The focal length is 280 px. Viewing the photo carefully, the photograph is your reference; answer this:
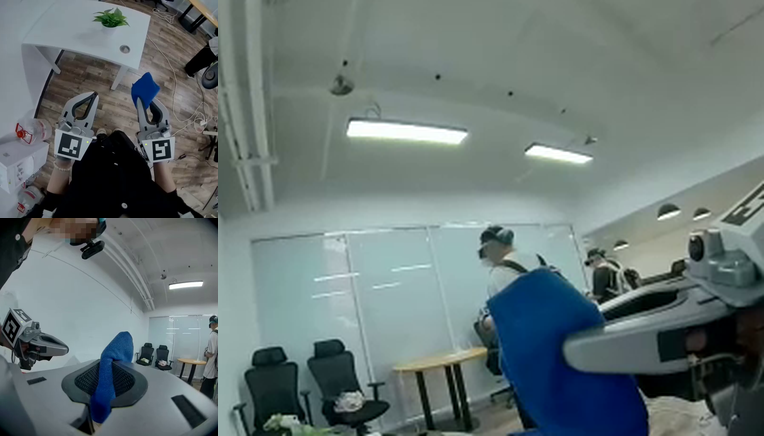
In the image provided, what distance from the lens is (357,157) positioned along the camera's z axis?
11.204ft

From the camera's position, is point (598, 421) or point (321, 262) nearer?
point (598, 421)

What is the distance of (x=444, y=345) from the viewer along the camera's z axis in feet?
10.122

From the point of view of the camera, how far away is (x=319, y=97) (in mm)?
2535

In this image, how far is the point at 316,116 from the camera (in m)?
2.703

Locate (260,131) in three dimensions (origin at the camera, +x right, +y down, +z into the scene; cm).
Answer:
(-159.3, -74.2, 170.3)

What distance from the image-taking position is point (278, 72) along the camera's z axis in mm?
2178

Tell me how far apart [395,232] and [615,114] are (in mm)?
4184

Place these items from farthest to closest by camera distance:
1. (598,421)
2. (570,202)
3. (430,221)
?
(570,202)
(430,221)
(598,421)

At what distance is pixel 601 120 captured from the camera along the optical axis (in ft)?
16.935

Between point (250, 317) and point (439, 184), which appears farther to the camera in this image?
point (439, 184)

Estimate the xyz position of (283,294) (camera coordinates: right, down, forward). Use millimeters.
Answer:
(-2040, 672, 2273)

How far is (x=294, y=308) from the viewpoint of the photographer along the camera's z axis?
7.502ft

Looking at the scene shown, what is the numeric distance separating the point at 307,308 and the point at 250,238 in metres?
0.973

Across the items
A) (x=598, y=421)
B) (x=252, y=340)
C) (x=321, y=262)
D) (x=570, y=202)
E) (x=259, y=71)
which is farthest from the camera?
(x=570, y=202)

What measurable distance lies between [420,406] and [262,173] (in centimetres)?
290.2

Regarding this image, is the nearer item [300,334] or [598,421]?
[598,421]

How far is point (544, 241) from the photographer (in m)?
4.918

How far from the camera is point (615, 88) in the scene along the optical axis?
4.437 m

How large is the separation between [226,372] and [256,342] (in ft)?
1.735

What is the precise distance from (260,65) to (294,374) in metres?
2.468

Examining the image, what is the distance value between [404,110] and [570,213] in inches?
143.43

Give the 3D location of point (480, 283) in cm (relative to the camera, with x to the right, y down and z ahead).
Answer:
(-12.1, 85.6, 375.9)
